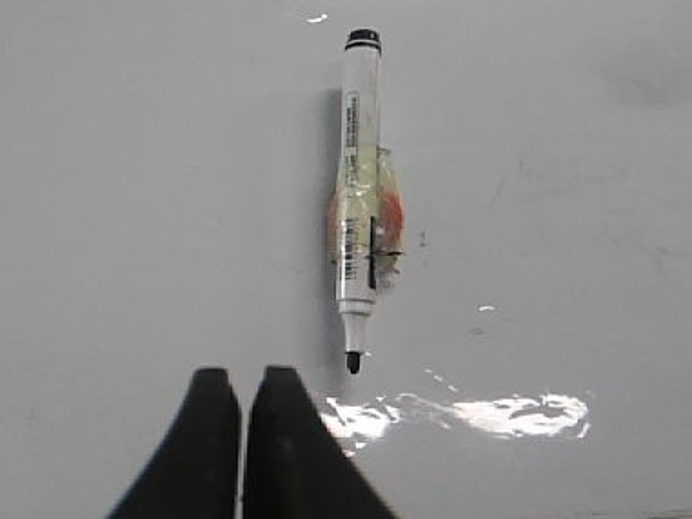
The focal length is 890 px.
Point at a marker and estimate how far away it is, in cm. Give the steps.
Position in the image: (358, 191)
Opposite edges: (351, 371), (363, 30)
Size in pixels = √((363 − 351)² + (371 − 30)²) = 341 px
True size ≈ 13.4 cm
Distance from the camera = focal length × true size ÷ size in pixels = 890 × 13.4 ÷ 341 = 35.0 cm
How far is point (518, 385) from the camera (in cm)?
34.1
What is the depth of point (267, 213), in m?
0.362
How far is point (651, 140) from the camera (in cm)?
37.7
